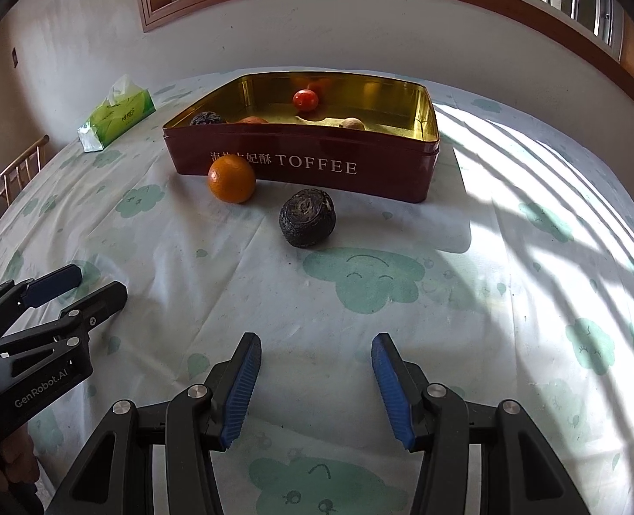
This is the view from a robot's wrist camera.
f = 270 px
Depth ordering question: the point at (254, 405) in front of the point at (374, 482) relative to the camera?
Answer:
nope
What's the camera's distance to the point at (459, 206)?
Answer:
Estimated at 18.7 cm.
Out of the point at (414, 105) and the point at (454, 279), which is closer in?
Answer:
The point at (454, 279), it seems.
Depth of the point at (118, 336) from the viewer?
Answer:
Maybe 12.6 cm.
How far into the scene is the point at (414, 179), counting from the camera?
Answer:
Approximately 17.4 cm.
